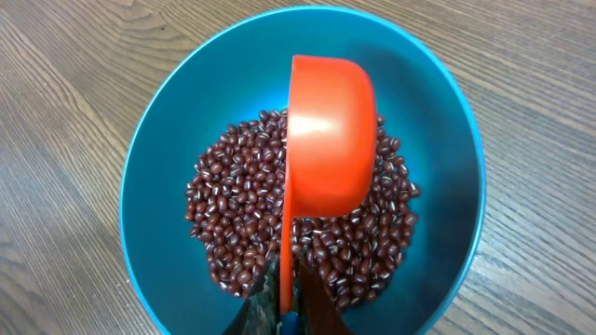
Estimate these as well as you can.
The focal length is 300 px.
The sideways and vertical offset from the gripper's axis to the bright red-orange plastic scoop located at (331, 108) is 1.1 centimeters to the right and 4.8 centimeters up.
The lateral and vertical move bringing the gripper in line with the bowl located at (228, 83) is 4.2 centimeters to the left and 4.0 centimeters up.
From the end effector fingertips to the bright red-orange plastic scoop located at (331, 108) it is 5.4 centimeters.
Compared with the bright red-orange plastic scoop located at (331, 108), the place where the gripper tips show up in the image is lower.
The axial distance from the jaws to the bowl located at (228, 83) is 11.8 centimeters.
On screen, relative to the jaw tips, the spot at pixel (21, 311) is lower.
